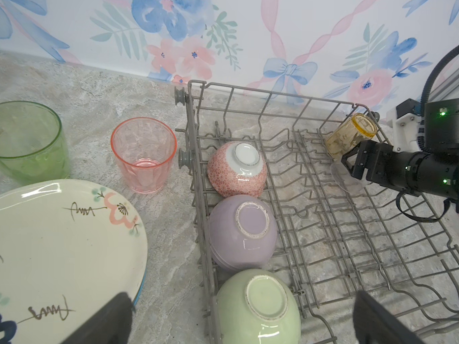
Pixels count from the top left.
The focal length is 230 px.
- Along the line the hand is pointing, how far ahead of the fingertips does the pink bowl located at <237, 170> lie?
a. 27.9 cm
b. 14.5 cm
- a.
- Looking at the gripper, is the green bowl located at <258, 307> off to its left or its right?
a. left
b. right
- b.
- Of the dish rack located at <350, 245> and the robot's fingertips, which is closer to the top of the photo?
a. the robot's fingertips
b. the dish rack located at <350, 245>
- b.
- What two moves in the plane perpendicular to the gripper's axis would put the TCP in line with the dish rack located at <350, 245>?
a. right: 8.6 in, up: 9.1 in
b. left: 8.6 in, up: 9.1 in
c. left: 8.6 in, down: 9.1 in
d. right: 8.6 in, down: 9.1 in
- d.
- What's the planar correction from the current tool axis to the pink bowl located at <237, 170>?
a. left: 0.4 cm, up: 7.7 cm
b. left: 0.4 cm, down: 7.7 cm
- b.
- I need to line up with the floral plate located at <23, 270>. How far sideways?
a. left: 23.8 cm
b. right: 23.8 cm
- a.
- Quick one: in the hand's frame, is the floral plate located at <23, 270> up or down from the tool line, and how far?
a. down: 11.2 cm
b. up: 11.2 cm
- a.
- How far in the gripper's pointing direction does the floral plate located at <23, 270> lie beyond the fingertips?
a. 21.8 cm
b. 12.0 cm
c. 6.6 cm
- b.
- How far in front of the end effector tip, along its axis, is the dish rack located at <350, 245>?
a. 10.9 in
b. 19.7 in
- a.
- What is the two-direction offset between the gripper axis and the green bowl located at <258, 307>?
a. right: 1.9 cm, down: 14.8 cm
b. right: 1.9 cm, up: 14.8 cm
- a.
